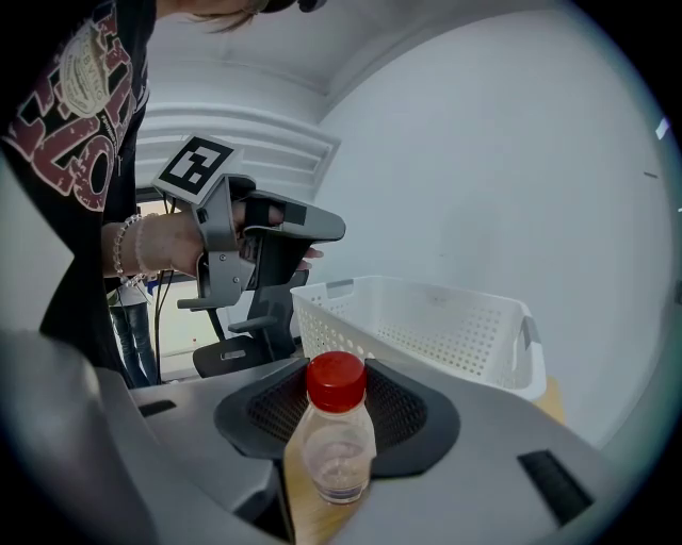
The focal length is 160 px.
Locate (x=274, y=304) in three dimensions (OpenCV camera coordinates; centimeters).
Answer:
(-46.2, 19.4, 109.3)

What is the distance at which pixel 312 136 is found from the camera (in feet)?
3.285

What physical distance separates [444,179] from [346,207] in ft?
2.368

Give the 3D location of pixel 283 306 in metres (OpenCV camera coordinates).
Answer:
(-0.378, 0.194, 1.060)

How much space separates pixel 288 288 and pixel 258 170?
1126mm

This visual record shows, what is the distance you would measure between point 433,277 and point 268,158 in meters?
1.635

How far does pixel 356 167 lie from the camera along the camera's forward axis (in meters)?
1.049

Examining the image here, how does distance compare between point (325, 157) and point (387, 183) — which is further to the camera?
point (325, 157)

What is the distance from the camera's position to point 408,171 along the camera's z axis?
761 millimetres

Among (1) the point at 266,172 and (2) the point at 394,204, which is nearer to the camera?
(2) the point at 394,204

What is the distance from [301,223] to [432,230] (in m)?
0.794

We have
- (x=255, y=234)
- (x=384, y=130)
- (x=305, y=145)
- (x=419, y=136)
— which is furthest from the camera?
(x=305, y=145)

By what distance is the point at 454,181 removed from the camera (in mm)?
593

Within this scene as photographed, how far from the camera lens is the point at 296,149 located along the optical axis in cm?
114.3

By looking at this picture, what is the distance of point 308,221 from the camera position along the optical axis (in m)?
0.146

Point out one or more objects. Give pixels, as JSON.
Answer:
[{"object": "small clear bottle", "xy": [337, 432]}]

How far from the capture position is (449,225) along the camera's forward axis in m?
0.657

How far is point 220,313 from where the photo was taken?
4.089 ft
